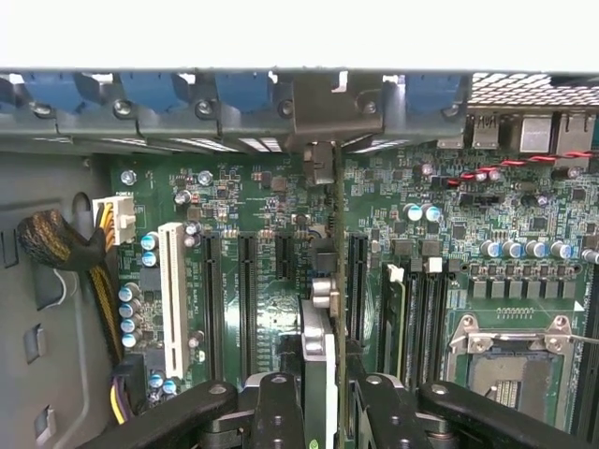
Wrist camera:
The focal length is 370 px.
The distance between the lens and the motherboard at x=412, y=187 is 0.204 m.
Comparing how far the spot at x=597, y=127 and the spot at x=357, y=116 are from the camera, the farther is the spot at x=597, y=127.
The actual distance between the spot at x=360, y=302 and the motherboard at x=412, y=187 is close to 0.070 m.
